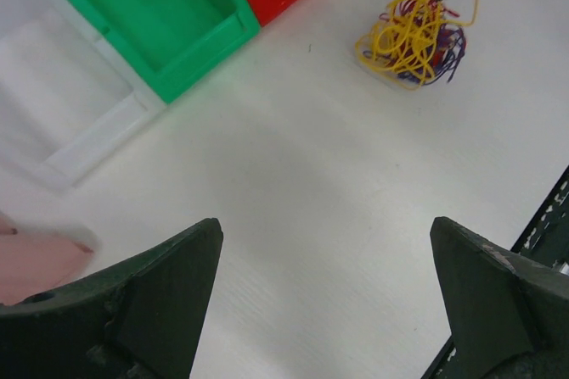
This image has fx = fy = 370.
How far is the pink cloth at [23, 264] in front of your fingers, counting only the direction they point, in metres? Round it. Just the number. 0.05
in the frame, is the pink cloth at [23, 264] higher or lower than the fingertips Lower.
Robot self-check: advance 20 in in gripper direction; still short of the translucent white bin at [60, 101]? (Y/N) N.
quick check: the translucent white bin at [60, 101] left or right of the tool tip left
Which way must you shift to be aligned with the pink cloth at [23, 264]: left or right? left
